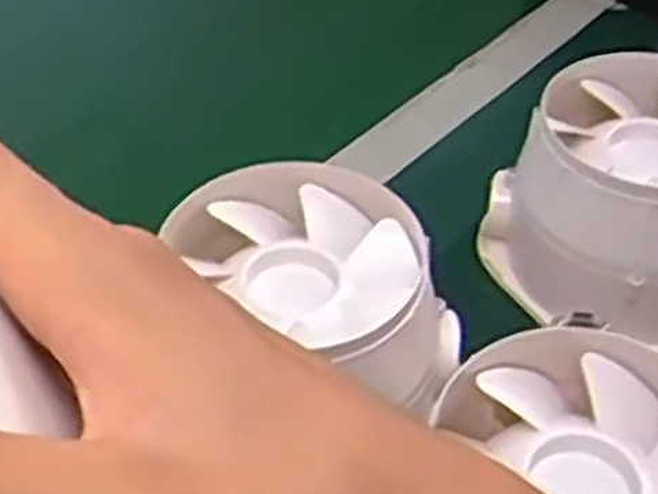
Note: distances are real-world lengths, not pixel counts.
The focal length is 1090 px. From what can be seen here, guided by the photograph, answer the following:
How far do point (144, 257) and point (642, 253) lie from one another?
1.101 ft

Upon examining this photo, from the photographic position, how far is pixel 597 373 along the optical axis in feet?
1.384

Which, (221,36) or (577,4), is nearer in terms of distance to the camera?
(577,4)

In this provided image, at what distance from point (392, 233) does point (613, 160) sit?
123 mm

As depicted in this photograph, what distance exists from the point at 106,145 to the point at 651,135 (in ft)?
1.804

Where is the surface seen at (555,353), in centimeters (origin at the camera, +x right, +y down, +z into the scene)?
(9.0, 4.2, 43.3)

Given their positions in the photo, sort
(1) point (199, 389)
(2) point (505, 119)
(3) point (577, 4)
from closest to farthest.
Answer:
(1) point (199, 389) → (2) point (505, 119) → (3) point (577, 4)

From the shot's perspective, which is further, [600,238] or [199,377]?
[600,238]

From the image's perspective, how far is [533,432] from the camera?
40.8cm

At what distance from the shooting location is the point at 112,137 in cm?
95.8

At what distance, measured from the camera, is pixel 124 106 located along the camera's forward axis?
0.947 metres

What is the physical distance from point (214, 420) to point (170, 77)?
0.786 m

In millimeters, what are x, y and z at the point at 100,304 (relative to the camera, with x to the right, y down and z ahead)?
(-42, 10, 203)

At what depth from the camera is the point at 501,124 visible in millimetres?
683

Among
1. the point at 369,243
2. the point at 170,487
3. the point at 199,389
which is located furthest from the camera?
the point at 369,243

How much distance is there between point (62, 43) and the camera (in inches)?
36.31

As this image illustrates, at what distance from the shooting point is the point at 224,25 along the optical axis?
98.3 centimetres

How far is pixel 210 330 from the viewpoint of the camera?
21.2 centimetres

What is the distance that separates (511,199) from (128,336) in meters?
0.391

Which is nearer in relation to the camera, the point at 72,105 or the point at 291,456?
the point at 291,456

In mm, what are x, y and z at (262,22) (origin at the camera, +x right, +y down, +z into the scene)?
(-62, -208, 1005)

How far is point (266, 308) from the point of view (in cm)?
45.4
